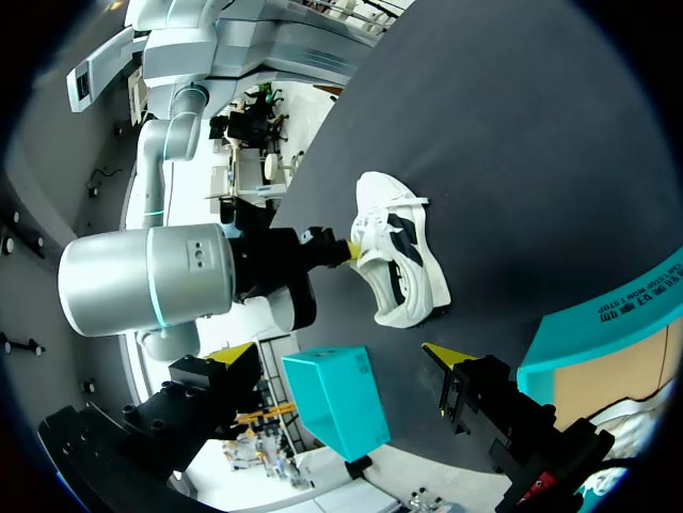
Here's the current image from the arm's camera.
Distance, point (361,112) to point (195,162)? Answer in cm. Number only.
421.1
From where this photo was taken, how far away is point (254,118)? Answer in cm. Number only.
281.6
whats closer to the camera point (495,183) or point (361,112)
point (495,183)
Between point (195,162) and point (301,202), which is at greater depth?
point (195,162)
